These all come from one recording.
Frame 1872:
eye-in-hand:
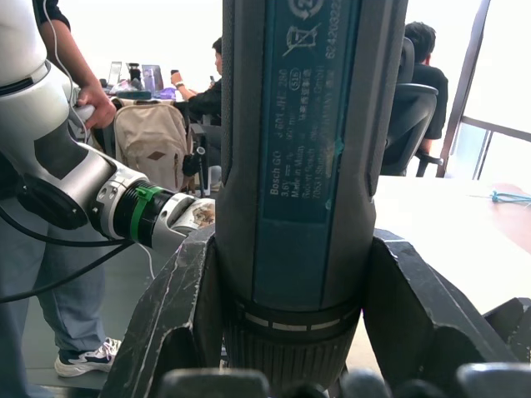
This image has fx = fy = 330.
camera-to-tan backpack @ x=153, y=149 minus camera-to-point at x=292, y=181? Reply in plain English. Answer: That's about 116.3 cm.
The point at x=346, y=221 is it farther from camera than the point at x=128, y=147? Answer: nope
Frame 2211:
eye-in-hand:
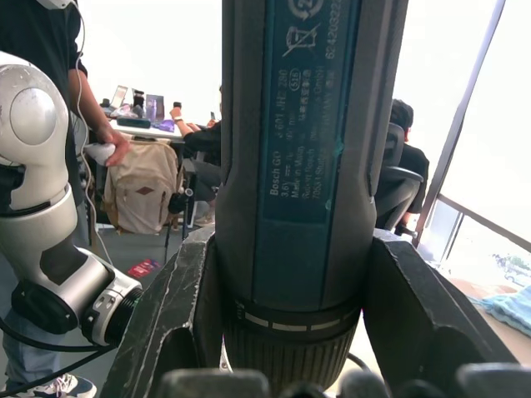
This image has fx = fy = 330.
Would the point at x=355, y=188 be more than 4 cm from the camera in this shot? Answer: yep
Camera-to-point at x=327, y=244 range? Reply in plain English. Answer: 6.8 cm, roughly.
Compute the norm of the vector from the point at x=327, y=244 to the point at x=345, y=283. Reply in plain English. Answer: 1.3 cm
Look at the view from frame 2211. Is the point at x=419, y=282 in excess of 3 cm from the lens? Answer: yep
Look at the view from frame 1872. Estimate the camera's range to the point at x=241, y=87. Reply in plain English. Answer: Roughly 6.1 cm.
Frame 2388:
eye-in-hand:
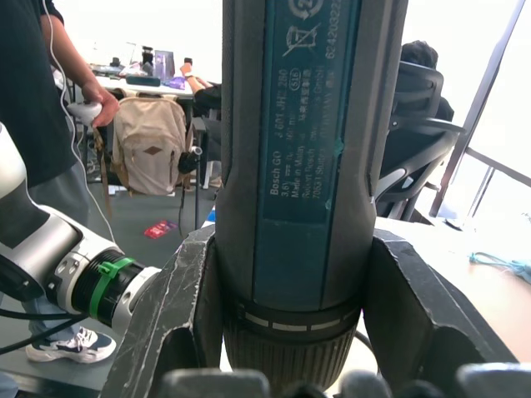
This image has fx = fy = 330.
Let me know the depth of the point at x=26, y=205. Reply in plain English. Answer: 24.7 cm from the camera.
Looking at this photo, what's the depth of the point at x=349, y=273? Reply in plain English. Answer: About 7.3 cm from the camera.
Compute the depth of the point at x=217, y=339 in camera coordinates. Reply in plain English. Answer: Close to 7.1 cm.
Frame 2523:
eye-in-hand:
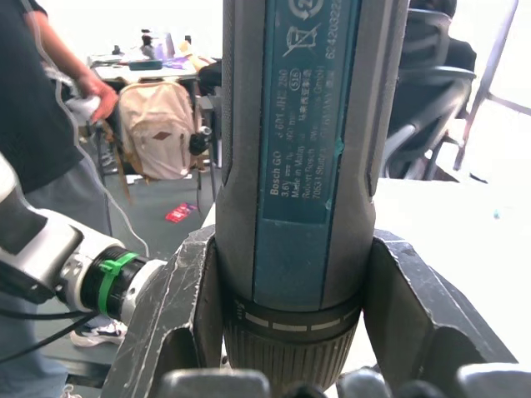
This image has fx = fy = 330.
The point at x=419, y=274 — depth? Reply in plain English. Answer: It's 6.4 cm away.
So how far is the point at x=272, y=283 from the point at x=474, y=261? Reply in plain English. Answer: They're about 46.3 cm apart.
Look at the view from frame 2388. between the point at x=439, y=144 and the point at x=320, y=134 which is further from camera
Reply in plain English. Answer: Farther: the point at x=439, y=144
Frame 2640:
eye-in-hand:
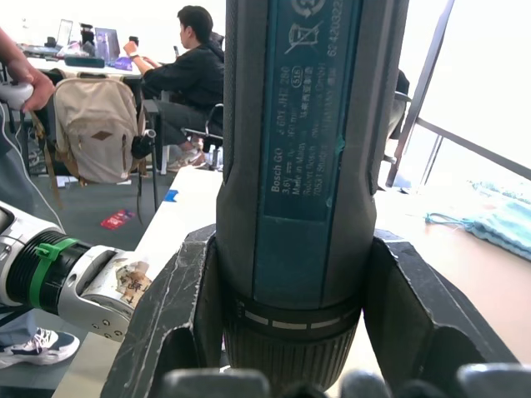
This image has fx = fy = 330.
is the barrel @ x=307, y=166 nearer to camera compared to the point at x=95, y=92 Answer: yep
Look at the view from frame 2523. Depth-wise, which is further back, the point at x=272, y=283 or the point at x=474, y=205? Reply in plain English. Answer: The point at x=474, y=205 sits farther back.
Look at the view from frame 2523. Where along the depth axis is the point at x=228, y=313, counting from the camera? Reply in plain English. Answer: Around 8.0 cm.
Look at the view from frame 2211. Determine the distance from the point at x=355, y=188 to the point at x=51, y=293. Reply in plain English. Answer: Around 31.9 cm, point to point.
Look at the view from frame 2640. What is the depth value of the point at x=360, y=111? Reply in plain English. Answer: About 6.1 cm.
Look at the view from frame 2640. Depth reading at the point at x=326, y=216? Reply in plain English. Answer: The depth is 6.5 cm.
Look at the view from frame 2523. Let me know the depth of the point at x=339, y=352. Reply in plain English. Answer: The point at x=339, y=352 sits about 8.2 cm away.
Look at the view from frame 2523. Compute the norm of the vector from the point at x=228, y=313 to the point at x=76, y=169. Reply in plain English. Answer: Around 80.8 cm.
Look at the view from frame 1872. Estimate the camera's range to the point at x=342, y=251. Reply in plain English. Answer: 6.9 cm.
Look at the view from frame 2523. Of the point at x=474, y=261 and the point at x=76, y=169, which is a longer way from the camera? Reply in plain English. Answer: The point at x=76, y=169.
